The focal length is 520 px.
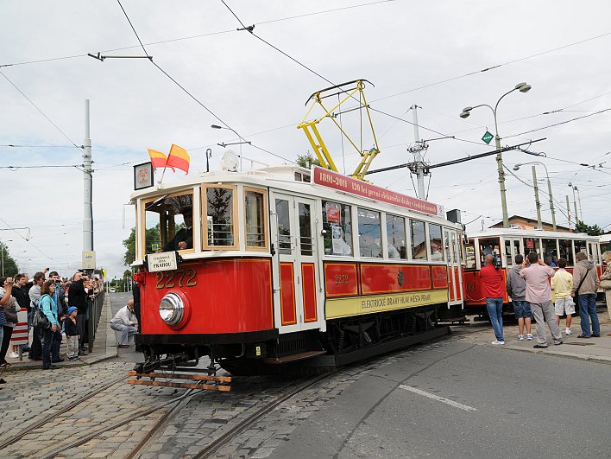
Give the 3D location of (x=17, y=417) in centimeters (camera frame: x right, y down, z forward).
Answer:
(-352, 230, 648)

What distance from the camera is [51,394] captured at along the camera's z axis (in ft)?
25.5

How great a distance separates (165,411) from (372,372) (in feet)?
11.1

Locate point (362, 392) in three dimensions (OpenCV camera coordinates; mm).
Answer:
(755, 2142, 6829)

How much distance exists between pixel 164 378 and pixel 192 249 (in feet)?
5.54

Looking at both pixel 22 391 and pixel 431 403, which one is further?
pixel 22 391

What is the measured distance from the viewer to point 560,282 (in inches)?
448

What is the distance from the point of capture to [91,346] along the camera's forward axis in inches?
474

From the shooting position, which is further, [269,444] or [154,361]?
[154,361]

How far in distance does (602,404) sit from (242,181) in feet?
16.6

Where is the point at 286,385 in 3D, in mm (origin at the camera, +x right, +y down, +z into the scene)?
(-283, 2290, 7656)

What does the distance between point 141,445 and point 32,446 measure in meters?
1.14

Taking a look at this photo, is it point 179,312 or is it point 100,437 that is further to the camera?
point 179,312

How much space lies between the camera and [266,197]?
7.19m

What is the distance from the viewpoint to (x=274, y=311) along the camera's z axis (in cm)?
695

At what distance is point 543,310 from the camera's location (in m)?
10.2

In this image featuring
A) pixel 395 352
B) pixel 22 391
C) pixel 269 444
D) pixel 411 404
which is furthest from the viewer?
pixel 395 352

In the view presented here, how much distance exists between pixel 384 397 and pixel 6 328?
714 cm

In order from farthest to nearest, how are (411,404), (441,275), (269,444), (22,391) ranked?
(441,275), (22,391), (411,404), (269,444)

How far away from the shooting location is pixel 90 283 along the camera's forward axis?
12.9m

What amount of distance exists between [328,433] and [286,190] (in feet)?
11.6

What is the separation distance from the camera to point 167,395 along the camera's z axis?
7.45 meters

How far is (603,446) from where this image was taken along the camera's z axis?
4.45 meters
